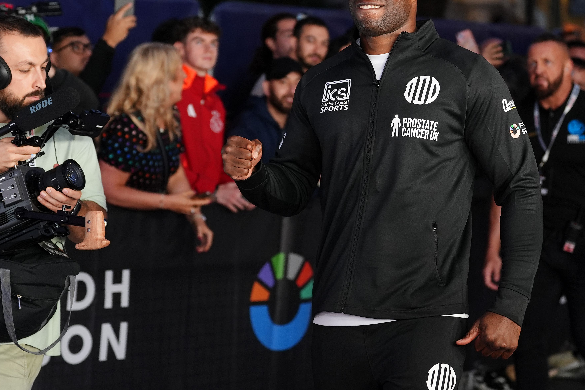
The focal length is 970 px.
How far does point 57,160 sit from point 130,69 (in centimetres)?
215

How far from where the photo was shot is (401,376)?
3240mm

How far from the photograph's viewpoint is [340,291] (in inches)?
132

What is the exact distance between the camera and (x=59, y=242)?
3.52 metres

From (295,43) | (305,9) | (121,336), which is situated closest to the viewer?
(121,336)

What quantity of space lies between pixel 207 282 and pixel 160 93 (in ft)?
3.67

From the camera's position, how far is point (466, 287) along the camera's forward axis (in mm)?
3413

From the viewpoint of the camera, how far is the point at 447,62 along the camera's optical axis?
3.39m

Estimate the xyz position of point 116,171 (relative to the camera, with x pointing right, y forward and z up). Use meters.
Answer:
(-0.97, 5.35, 0.13)

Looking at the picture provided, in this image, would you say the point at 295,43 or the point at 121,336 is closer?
the point at 121,336

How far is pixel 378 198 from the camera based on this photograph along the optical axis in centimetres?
334

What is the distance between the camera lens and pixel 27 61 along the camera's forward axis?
332cm

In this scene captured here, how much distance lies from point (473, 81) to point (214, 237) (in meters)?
2.58

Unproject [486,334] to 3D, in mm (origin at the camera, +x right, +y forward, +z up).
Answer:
(633, 3204, -456)

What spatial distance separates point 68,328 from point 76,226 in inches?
68.2

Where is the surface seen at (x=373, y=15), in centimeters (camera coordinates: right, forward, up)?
(28, 336, 62)

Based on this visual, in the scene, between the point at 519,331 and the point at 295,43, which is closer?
the point at 519,331

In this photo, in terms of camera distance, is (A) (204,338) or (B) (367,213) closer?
(B) (367,213)

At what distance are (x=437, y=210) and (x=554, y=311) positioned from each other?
8.76 feet

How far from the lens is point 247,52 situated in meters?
8.06

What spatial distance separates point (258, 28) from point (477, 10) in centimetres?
1798

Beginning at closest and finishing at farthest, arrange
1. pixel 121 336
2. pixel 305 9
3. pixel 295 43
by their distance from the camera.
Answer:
pixel 121 336
pixel 295 43
pixel 305 9

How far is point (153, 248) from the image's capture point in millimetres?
5379
